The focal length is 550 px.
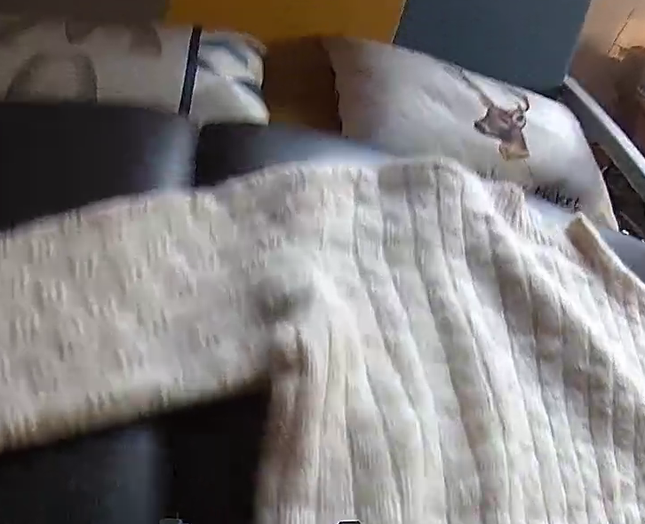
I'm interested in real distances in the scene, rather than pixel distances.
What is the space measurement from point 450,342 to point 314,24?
71.9cm

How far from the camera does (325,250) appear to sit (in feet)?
0.973

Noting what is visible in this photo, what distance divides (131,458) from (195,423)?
0.107ft

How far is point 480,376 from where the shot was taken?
0.897 feet

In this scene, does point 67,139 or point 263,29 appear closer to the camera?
point 67,139

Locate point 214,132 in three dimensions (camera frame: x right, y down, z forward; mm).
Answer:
(-78, -99, 400)

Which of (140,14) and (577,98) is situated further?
(577,98)

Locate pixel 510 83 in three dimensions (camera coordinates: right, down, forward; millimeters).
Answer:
(357, -350, 963)

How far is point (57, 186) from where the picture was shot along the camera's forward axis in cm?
30.7

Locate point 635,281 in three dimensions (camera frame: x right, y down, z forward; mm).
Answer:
(274, 3, 424)

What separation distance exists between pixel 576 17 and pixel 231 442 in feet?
3.443

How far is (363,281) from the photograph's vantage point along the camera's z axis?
293mm

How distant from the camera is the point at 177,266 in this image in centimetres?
26.5

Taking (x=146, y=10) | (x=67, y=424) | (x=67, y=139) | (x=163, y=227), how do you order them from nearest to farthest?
1. (x=67, y=424)
2. (x=163, y=227)
3. (x=67, y=139)
4. (x=146, y=10)

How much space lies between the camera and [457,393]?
0.844 ft

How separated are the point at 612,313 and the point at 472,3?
2.272 ft

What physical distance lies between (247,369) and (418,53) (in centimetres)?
75.6

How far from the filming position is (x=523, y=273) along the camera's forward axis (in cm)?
34.9

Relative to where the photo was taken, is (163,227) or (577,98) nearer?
(163,227)

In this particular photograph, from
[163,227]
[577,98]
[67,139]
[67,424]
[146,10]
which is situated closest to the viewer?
[67,424]

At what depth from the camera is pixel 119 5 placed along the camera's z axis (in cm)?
76.2

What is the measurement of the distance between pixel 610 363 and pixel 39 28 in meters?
0.750

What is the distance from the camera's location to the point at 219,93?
647 millimetres
